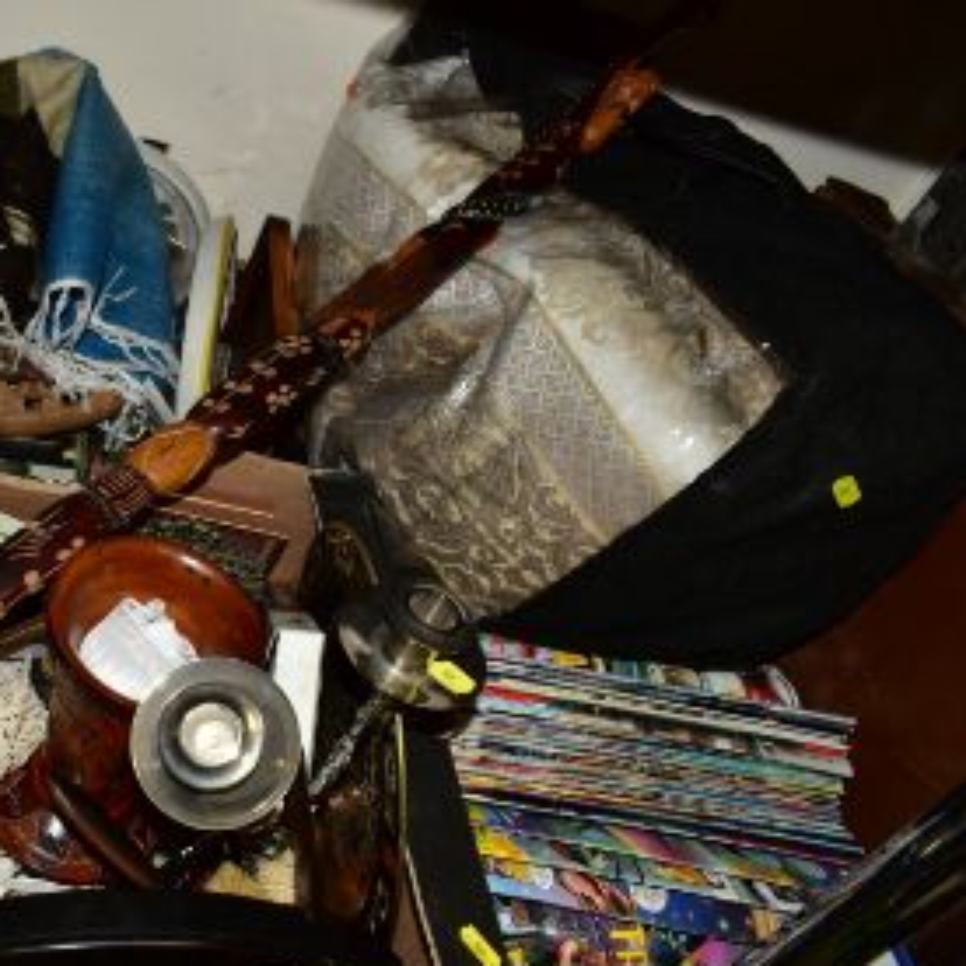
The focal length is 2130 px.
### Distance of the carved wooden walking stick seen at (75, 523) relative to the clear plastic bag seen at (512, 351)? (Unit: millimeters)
Approximately 319 mm

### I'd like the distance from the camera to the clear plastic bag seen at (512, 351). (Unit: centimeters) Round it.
Approximately 140 cm

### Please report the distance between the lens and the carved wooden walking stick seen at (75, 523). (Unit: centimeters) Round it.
Approximately 129 cm

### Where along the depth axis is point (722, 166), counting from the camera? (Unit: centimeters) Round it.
Approximately 146 cm

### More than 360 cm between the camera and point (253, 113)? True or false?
False

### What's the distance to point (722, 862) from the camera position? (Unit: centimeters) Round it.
Approximately 139 cm

